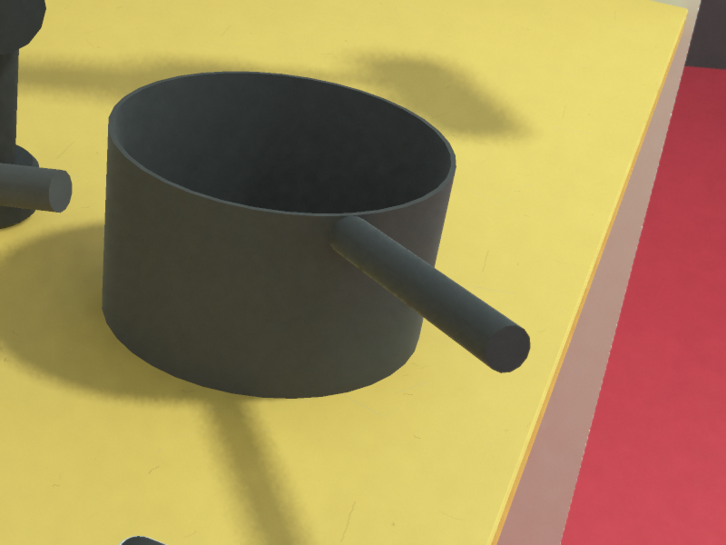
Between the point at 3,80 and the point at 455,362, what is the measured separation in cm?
32.7

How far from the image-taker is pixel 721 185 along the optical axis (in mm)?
3434

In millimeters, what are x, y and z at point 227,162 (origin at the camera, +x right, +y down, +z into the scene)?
(-87, -71, 946)

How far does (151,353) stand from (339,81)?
0.493 m

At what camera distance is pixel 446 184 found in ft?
2.678

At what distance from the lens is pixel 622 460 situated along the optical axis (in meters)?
2.363

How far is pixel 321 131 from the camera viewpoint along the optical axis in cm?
94.1

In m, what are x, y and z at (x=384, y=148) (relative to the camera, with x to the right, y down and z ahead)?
(0.013, -0.078, 0.924)

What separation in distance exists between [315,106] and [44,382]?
0.850 feet

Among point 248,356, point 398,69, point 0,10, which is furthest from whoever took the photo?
point 398,69

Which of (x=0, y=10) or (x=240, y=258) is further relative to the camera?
(x=0, y=10)

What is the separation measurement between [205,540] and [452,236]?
1.261 ft

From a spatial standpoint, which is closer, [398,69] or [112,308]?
[112,308]

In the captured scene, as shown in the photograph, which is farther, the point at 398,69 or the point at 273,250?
the point at 398,69

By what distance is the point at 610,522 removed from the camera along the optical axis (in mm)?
2213

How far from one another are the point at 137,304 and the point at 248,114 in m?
0.176

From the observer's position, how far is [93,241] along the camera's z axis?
942mm

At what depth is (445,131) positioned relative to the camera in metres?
1.190

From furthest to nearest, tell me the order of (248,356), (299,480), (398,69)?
1. (398,69)
2. (248,356)
3. (299,480)

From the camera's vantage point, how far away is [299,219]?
0.757 metres

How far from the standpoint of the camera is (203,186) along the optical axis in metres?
0.947

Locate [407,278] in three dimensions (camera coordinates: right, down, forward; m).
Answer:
(0.021, 0.003, 0.688)

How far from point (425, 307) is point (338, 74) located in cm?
62.9
